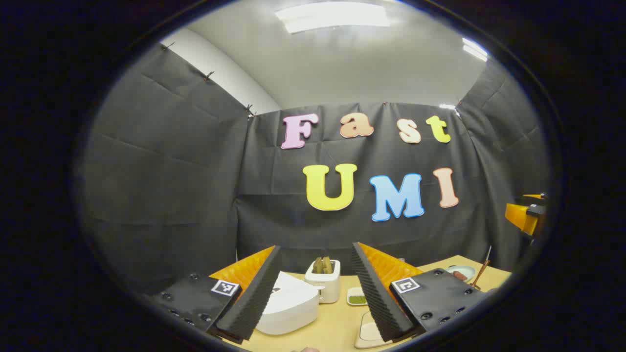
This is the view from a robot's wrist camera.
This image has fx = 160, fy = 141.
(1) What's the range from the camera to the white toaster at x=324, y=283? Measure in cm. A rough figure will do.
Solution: 46
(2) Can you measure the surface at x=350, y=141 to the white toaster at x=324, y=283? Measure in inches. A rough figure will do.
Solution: 38
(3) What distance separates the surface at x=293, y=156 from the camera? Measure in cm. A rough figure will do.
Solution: 110
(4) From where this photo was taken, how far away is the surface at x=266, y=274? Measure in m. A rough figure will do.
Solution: 0.11
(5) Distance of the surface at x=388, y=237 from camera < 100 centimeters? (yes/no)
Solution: yes
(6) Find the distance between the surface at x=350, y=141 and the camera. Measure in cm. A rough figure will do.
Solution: 103
